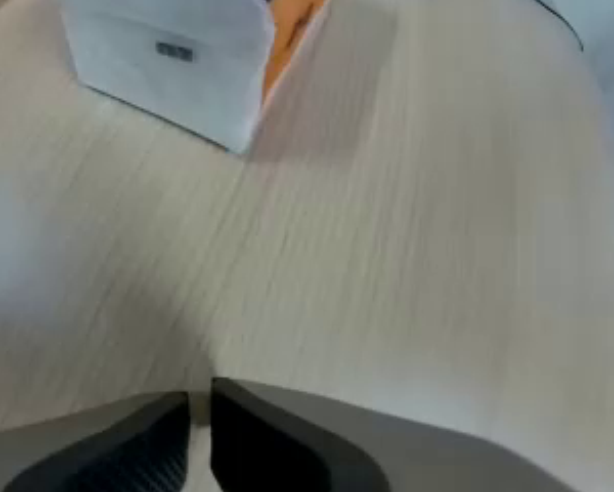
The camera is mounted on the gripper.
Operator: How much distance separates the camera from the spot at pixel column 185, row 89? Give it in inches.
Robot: Its depth is about 4.1 in.
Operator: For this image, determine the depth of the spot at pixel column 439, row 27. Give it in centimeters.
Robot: The spot at pixel column 439, row 27 sits about 22.0 cm away.
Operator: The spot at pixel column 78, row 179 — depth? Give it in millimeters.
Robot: It's about 101 mm away.
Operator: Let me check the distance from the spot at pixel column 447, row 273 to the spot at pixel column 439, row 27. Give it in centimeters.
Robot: Estimated: 19.5 cm.
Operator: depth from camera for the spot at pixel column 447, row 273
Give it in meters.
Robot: The spot at pixel column 447, row 273 sits about 0.162 m away.
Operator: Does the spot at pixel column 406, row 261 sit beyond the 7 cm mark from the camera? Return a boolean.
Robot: True
